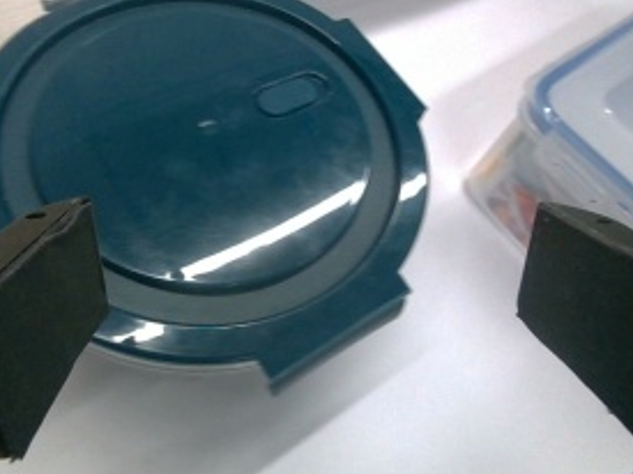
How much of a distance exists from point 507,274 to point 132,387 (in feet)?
0.572

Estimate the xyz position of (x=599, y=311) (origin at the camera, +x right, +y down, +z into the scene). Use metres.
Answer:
(0.046, 0.012, 0.085)

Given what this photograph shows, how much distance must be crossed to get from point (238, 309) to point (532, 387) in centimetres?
14.8

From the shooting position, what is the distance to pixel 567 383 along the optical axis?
0.225m

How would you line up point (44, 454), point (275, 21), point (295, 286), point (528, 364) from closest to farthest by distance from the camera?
point (295, 286)
point (44, 454)
point (275, 21)
point (528, 364)

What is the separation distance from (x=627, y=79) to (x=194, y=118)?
177 millimetres

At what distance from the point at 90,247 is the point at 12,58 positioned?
10.5 centimetres

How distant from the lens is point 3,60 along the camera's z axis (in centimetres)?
15.4

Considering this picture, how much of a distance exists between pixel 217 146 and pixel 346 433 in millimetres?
118

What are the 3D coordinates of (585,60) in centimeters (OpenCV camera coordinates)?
(11.0, -7.3, 21.4)

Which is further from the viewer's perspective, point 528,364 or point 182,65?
point 528,364

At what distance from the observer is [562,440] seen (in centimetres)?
21.3

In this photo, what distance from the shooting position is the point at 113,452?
171 mm

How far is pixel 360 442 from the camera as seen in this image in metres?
0.192

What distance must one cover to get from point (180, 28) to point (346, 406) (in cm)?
15.5

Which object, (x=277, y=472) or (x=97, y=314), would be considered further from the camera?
(x=277, y=472)

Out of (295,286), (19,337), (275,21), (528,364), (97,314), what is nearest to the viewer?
(19,337)

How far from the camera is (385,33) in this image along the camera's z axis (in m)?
0.299

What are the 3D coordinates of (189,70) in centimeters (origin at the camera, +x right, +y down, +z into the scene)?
(-4.3, -5.7, 16.7)

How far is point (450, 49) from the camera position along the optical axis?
1.005ft

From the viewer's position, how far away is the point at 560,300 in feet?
0.305

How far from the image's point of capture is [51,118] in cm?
14.8
